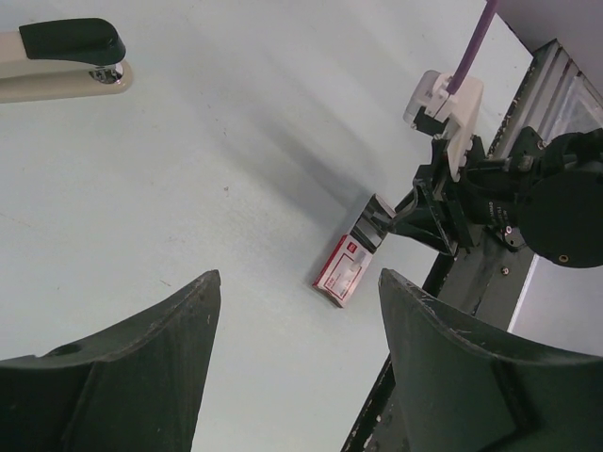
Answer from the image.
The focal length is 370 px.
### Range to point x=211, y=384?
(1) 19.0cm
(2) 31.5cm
(2)

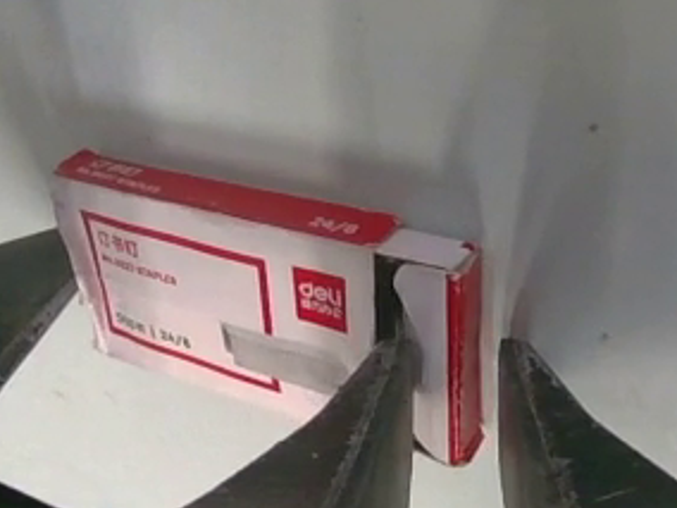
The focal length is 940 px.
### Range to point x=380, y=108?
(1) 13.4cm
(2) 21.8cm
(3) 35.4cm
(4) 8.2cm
(1)

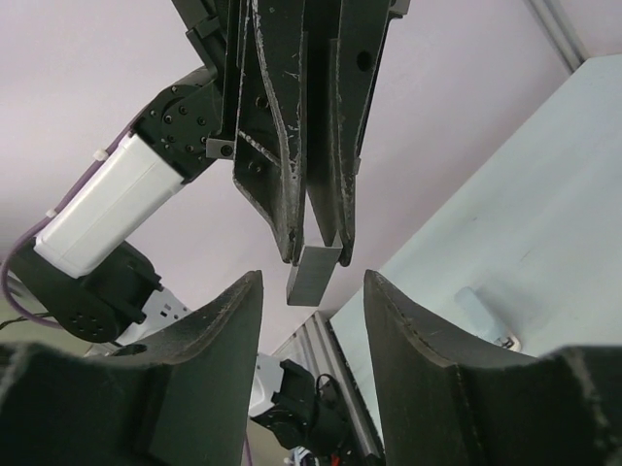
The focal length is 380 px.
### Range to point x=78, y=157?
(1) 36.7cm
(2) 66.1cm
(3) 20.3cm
(2)

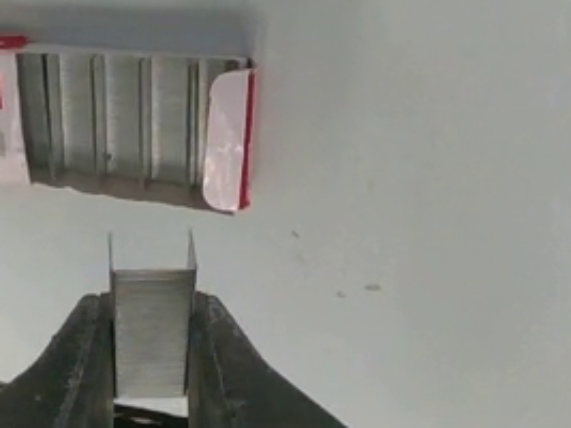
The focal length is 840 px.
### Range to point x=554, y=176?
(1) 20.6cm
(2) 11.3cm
(1)

